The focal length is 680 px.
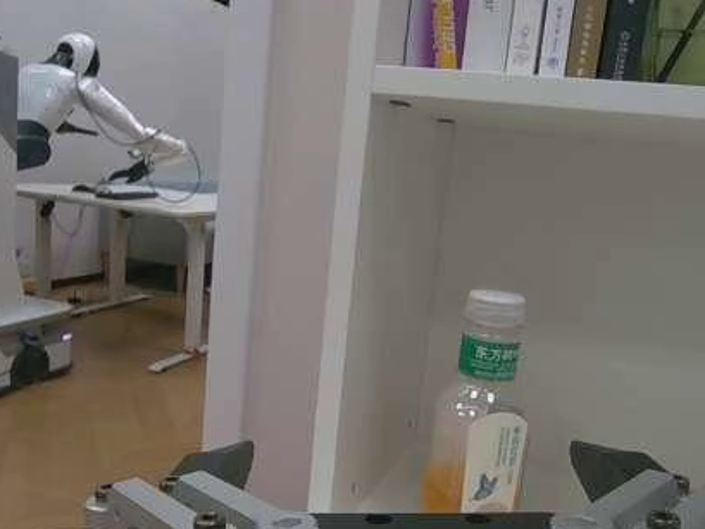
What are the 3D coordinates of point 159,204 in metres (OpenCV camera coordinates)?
(-0.864, -0.268, 3.095)

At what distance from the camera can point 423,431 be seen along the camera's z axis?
696 millimetres

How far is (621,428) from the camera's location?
2.079ft

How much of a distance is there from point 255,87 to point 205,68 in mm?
4854

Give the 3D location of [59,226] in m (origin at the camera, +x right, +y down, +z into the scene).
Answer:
(-1.670, -0.213, 3.941)

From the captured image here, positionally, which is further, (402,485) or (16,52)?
(16,52)

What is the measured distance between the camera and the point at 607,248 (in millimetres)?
623

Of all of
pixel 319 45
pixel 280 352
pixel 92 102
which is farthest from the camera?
pixel 92 102

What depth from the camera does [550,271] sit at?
0.644m

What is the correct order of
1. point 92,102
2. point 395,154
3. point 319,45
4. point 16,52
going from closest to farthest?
point 395,154, point 319,45, point 92,102, point 16,52

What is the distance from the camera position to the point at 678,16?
1.562ft

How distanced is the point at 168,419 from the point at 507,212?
2.132 metres

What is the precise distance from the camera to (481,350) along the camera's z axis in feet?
1.487

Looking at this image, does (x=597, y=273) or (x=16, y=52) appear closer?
(x=597, y=273)

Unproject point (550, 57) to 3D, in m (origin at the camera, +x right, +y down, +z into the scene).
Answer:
(0.131, -0.136, 0.450)

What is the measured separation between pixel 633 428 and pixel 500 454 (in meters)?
0.250

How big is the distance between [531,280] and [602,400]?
135mm

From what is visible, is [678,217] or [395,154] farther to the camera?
[678,217]

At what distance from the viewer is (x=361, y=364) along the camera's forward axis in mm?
502

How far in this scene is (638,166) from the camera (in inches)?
23.86

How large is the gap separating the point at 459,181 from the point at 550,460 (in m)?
0.292

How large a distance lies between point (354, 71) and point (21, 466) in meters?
2.057

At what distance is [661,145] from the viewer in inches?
23.48
